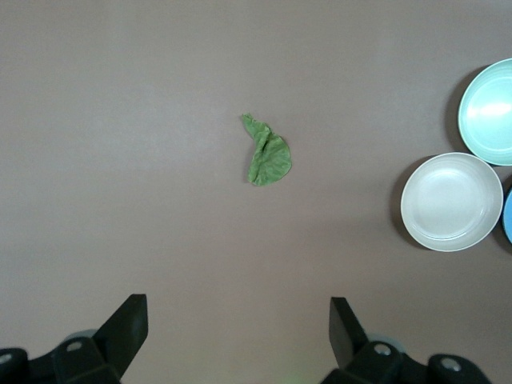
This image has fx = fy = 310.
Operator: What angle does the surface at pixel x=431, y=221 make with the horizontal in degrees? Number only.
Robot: 2
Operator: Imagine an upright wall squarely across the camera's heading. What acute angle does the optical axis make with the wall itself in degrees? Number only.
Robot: 8
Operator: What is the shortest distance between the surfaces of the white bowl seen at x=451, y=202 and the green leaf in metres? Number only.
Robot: 0.23
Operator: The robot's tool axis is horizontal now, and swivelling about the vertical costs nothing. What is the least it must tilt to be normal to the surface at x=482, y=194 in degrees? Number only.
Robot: 70
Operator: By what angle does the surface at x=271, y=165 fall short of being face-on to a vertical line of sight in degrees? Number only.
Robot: 5
